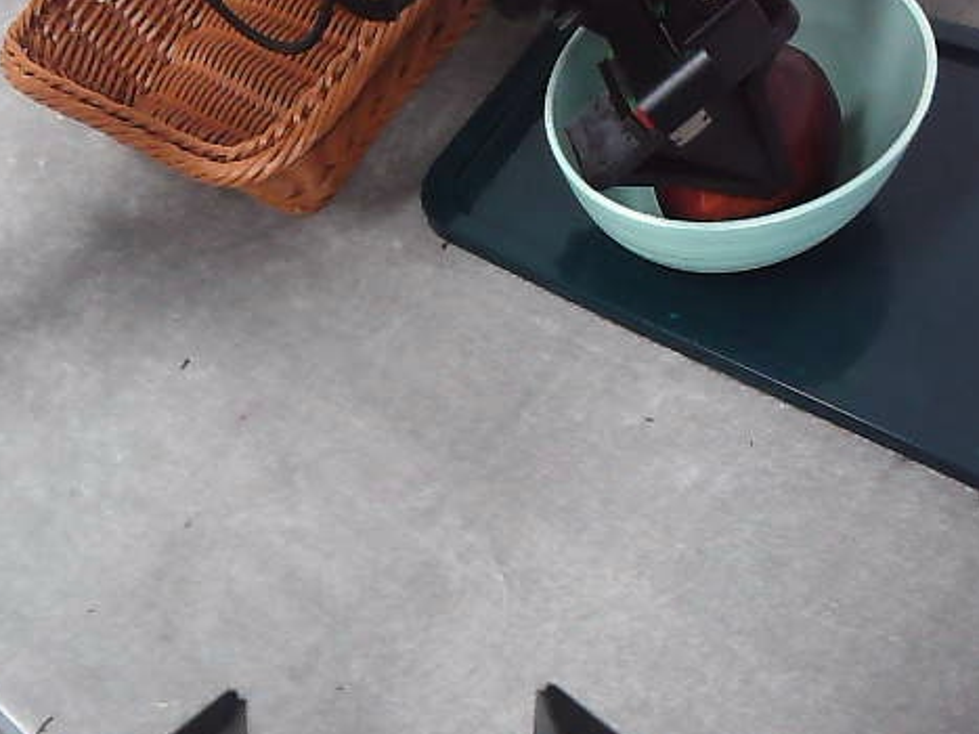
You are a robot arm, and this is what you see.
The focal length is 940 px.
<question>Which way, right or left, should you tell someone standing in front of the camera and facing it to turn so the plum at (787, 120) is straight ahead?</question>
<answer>Left.</answer>
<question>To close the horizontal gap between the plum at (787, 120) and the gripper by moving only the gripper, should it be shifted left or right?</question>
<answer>Right.</answer>
